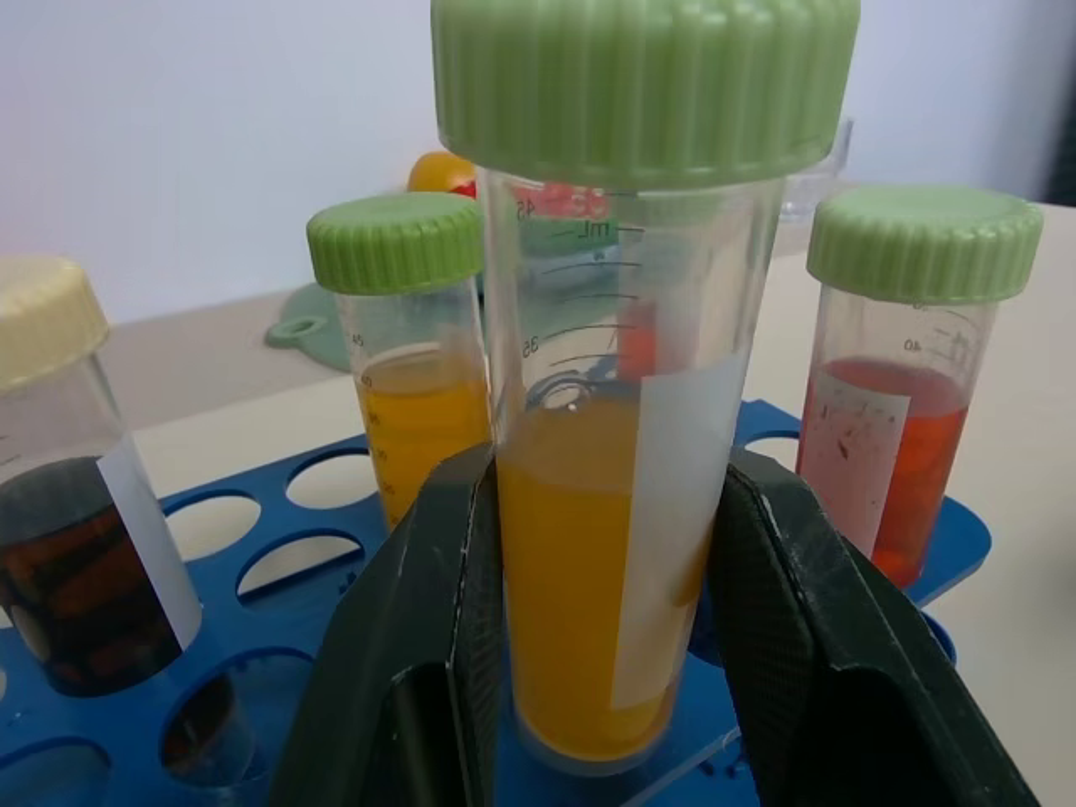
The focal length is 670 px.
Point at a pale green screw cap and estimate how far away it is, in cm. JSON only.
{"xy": [607, 93], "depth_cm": 5.7}
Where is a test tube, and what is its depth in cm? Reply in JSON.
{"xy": [917, 264], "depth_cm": 10.9}
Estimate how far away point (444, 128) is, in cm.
6.7
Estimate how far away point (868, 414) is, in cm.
12.5
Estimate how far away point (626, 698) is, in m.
0.090
